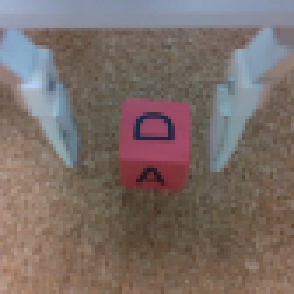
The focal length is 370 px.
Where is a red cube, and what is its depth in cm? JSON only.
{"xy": [155, 145], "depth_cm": 17.6}
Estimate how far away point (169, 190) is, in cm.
20.1
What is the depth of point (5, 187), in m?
0.201
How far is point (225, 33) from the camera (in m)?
0.254
